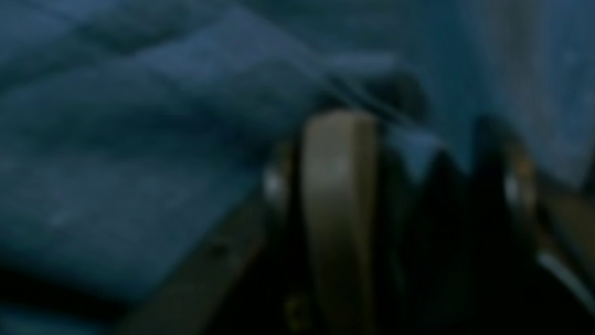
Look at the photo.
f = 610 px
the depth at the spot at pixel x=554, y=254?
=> around 0.077 m
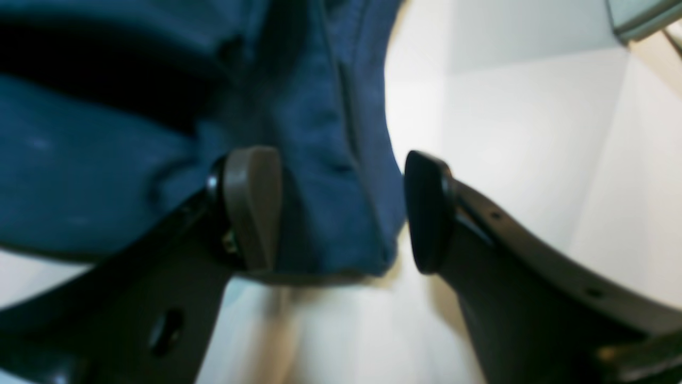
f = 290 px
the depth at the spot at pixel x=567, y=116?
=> around 0.200 m
